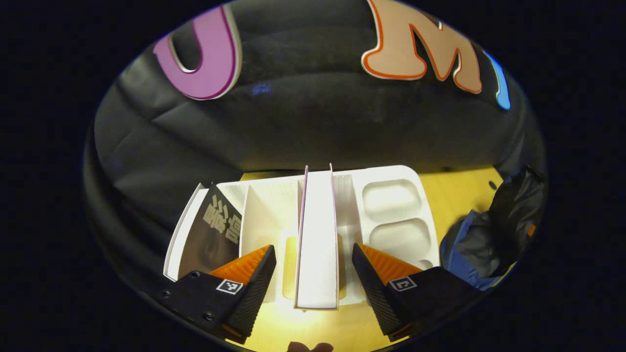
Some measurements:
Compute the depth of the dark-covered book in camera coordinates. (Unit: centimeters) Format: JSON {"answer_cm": 17.1}
